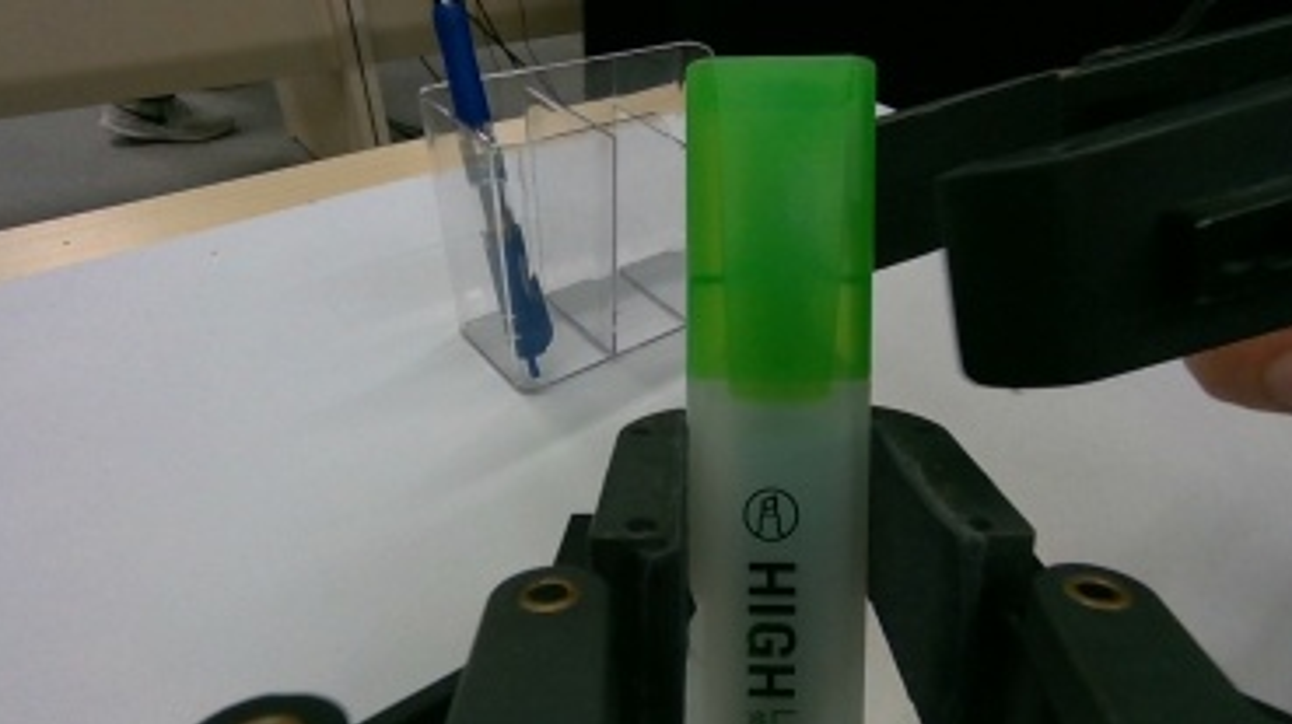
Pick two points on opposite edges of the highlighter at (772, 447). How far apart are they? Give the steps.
True size ~ 2.0 cm
Edges: (693, 447), (868, 448)
Size in pixels = sqrt((868 - 693)**2 + (448 - 447)**2) = 175 px
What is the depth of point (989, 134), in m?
0.13
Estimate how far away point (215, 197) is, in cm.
44.1
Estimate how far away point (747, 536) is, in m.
0.08
